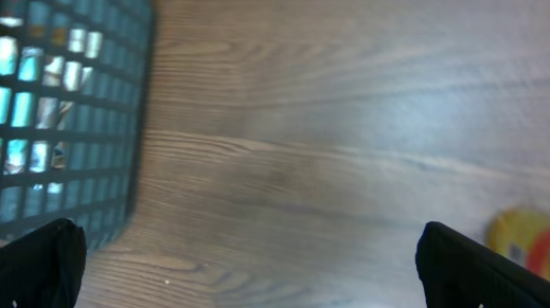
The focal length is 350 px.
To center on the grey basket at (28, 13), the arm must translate left.
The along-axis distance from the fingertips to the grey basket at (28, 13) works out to 18.4 cm.
